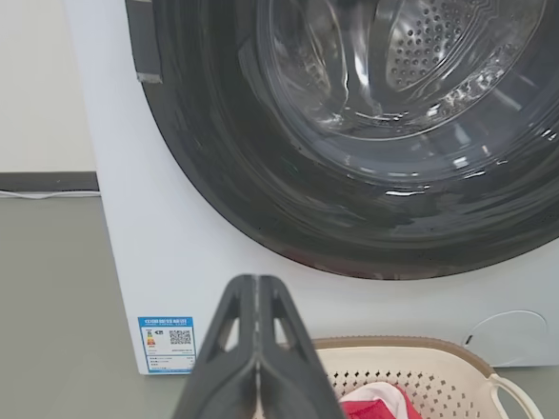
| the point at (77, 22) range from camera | 16 inches |
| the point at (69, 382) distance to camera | 26 inches |
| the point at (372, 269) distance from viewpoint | 20 inches |
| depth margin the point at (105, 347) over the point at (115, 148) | 10 inches |
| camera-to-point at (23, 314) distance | 31 inches |
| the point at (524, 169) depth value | 19 inches |
